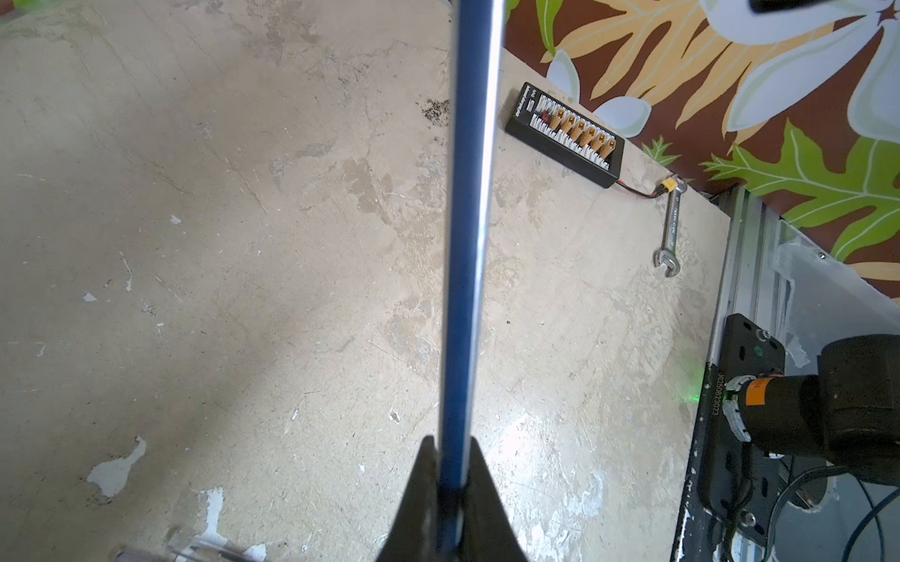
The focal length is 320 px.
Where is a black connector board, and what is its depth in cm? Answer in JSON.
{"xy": [529, 125], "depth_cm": 35.8}
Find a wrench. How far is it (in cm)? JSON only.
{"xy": [663, 256], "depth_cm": 36.5}
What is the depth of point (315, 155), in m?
0.299
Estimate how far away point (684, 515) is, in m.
0.272
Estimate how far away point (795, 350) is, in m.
0.371
